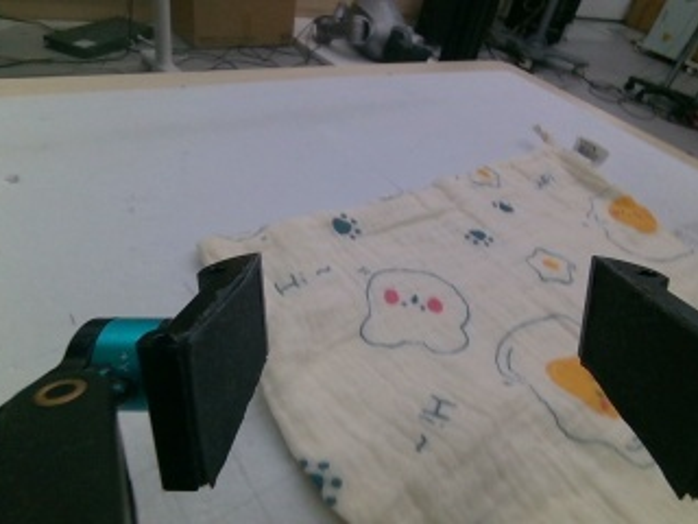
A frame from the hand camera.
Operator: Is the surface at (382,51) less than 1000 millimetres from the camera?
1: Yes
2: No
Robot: 2
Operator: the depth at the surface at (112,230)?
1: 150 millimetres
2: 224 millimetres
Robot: 2
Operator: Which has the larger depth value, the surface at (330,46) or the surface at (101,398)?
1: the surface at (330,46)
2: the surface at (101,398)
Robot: 1
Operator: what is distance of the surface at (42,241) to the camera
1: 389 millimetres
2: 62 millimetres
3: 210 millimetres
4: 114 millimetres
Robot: 3
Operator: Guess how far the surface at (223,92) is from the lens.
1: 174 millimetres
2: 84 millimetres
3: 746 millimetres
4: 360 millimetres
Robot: 4
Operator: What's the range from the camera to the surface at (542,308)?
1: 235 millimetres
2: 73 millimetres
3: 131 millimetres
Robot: 1
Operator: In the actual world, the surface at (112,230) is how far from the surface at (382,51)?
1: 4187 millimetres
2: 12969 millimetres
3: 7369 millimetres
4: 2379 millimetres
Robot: 4
